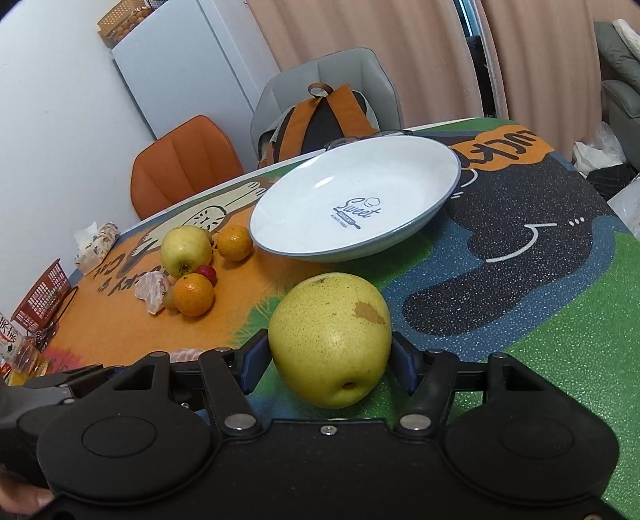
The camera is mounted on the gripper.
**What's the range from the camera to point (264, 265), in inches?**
Around 11.5 in.

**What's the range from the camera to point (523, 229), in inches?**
Around 7.9 in.

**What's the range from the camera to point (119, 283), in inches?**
Around 16.8 in.

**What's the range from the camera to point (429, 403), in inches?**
Around 2.6 in.

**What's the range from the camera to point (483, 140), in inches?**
Around 12.9 in.

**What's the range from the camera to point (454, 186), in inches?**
Around 8.1 in.

